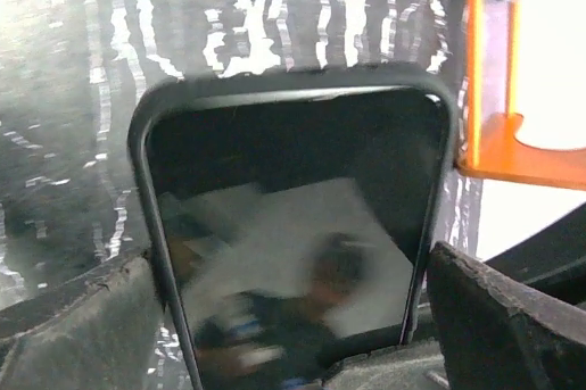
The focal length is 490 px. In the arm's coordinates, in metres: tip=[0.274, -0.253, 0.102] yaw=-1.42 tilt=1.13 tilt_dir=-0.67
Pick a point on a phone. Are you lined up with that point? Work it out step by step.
Phone: pixel (297, 243)
Spot straight below the gripper: (296, 249)
Offset right in the picture ≈ -0.016 m
Offset up in the picture ≈ 0.008 m
Picture right, in the arm's axes = (cos(yaw), sin(yaw)) = (cos(-1.42), sin(-1.42)) = (0.150, -0.989)
Picture up, in the arm's axes = (-sin(yaw), cos(yaw)) = (0.989, 0.150)
Move = offset right · picture right + offset up · picture up = -0.016 · (0.150, -0.989) + 0.008 · (0.989, 0.150) = (0.006, 0.017) m
Goal = tip + move = (0.274, -0.253) + (0.006, 0.017) = (0.280, -0.236) m
Length of the move = √(0.006² + 0.017²) = 0.018 m
Lined up (within 0.02 m)? 0.018 < 0.02, so yes
